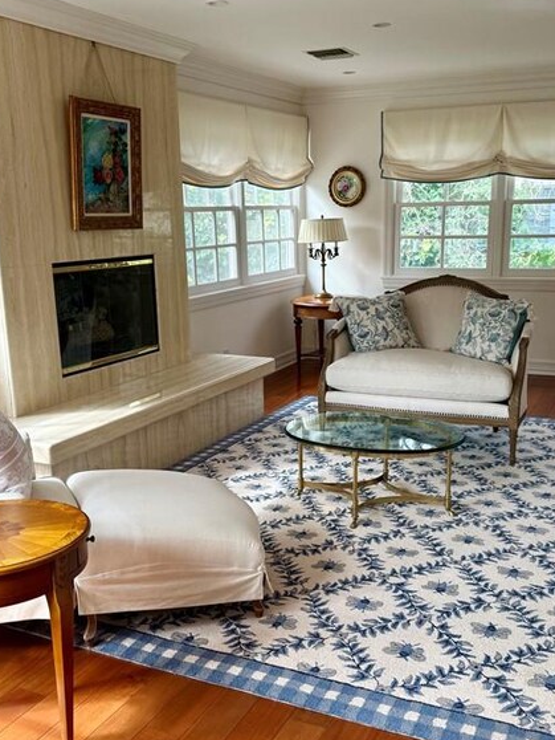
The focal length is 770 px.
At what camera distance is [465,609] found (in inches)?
111

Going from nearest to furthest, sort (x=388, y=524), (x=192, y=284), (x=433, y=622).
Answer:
1. (x=433, y=622)
2. (x=388, y=524)
3. (x=192, y=284)

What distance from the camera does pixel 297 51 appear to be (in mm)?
5281

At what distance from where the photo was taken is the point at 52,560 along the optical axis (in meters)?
2.02

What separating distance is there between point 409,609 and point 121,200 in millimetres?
2859

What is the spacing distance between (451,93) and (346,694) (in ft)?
18.1

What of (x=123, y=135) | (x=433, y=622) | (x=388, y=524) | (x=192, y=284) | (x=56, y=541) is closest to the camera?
(x=56, y=541)

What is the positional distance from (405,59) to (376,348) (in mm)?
2217

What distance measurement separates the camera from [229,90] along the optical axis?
19.8 feet

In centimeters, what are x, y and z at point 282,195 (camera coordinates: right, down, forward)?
(5, -159, 706)

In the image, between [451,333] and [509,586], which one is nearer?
[509,586]

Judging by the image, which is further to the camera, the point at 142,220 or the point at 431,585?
the point at 142,220

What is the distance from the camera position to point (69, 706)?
2.12 m

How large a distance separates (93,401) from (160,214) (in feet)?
4.45

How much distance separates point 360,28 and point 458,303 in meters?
1.85

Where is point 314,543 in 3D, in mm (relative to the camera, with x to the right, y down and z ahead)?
(165, 761, 3397)

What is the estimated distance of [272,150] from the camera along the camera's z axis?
6542 mm

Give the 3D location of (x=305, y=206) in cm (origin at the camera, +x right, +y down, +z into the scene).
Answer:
(27, -155, 733)

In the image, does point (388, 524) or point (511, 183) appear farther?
point (511, 183)

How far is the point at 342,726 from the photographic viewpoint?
224cm

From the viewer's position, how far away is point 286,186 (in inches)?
269

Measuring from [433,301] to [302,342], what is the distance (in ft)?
7.04

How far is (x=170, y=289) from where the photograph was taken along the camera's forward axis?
199 inches
